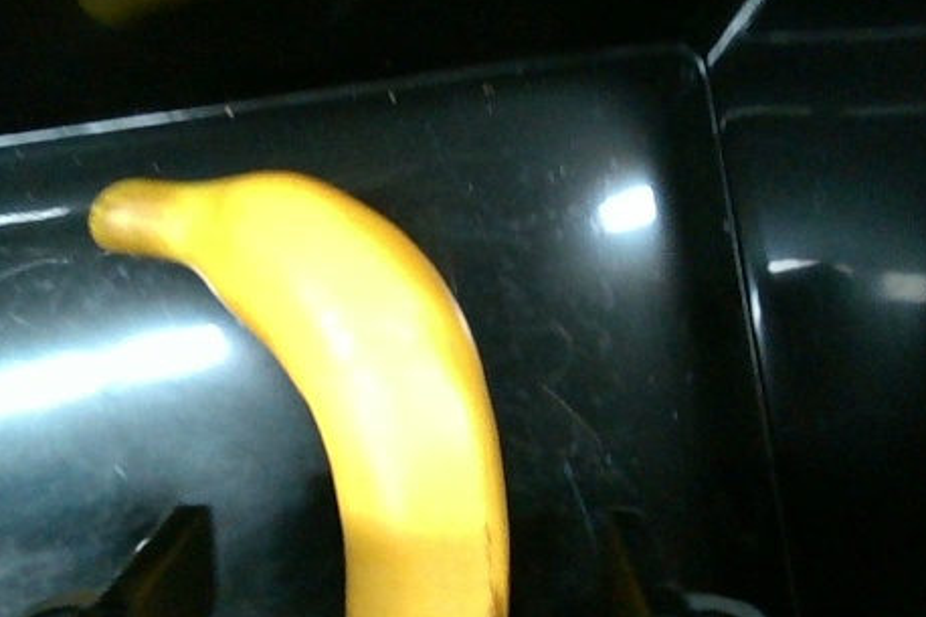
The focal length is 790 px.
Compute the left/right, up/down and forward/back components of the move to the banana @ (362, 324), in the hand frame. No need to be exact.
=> left: 1 cm, up: 5 cm, back: 1 cm
